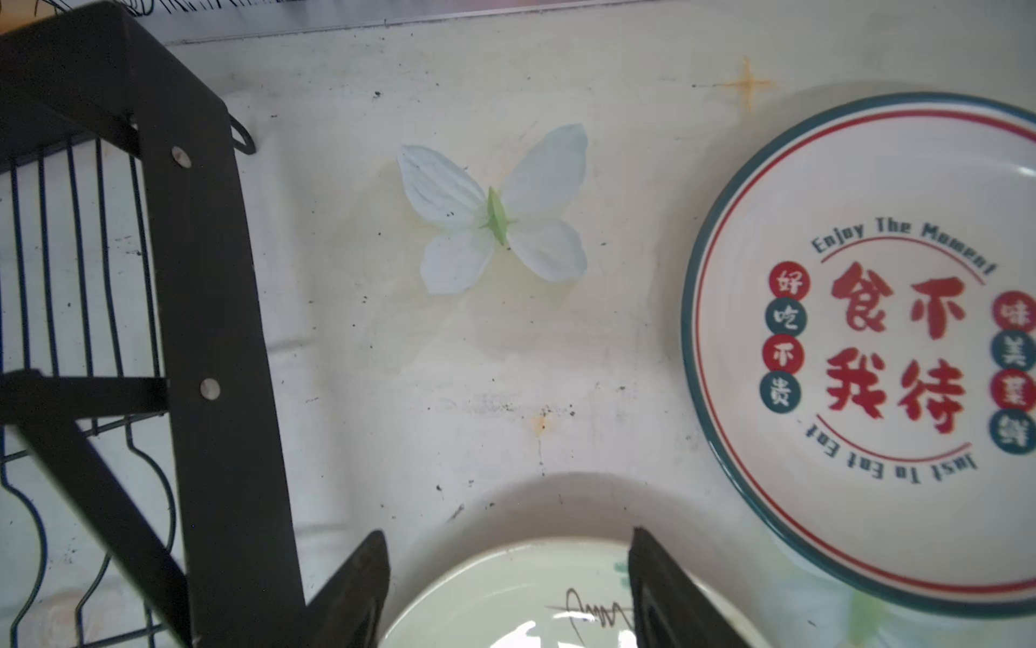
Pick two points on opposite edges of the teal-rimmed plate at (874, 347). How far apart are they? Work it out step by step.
Real size ≈ 19.1 cm
Opposite edges: (858, 103), (858, 585)
Size in the image = 585 - 103 = 482 px
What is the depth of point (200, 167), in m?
0.17
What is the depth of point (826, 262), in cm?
17.2
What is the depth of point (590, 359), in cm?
18.2
